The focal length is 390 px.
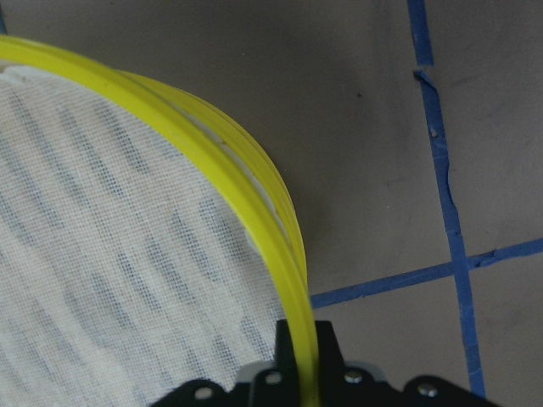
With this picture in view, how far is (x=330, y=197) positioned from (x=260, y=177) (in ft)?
0.372

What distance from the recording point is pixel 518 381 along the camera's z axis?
11.31 inches

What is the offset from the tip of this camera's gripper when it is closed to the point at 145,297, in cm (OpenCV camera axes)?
(-6.7, -1.7, 0.9)

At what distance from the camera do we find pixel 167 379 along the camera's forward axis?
176 millimetres

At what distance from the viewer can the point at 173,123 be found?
0.119 m

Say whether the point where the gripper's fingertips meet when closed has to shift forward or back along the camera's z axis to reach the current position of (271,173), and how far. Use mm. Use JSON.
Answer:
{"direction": "forward", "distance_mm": 55}

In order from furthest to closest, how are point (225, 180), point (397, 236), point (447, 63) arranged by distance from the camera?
point (397, 236) > point (447, 63) > point (225, 180)

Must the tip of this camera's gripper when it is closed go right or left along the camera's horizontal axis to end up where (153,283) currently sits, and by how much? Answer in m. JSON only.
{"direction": "left", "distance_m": 0.063}

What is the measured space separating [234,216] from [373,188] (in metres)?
0.126

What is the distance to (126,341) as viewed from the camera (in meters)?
0.173

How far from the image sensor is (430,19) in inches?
9.20

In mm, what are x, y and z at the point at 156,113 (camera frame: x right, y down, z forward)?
(-35, -27, 119)

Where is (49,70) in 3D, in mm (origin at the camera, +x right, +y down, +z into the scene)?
(-68, -40, 120)

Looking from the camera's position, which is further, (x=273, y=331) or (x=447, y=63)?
(x=447, y=63)

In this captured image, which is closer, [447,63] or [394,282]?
[447,63]

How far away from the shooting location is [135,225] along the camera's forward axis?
0.162m

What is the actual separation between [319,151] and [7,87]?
165mm

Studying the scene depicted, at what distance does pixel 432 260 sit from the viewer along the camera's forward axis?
0.266 meters

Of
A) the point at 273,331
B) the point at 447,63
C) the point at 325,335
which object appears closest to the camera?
the point at 325,335

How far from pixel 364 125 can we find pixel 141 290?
0.530 feet

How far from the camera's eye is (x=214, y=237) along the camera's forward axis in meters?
0.162

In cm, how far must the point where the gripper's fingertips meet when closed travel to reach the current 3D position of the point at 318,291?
11.0

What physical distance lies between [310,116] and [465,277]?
152mm

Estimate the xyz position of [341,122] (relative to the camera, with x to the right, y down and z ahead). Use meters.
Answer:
(0.042, -0.050, 0.245)

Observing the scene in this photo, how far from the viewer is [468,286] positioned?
270mm

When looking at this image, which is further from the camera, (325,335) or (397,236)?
(397,236)
